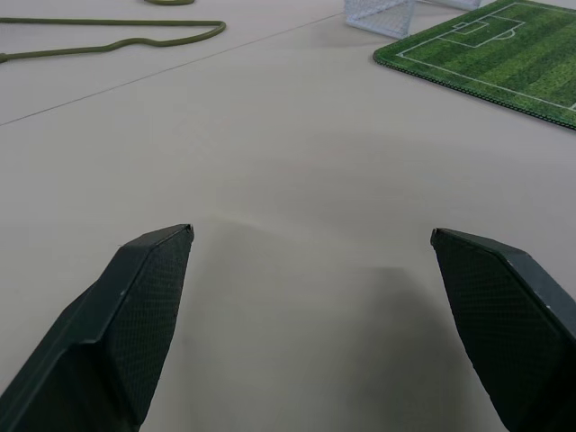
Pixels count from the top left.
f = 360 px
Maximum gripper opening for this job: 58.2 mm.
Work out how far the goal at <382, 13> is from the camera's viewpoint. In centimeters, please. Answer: about 27.6 centimetres
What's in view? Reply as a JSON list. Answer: ["green cord", "soccer field mat", "white mesh objects", "table", "gripper fingers"]
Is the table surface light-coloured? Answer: Yes, the table surface is light-coloured.
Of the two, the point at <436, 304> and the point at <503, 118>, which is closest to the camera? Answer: the point at <436, 304>
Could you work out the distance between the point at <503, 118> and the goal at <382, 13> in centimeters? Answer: about 15.0 centimetres
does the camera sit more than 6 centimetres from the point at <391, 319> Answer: yes
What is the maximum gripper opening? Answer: The maximum gripper opening is 58.2 mm.
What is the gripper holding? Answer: Nothing, it's empty.
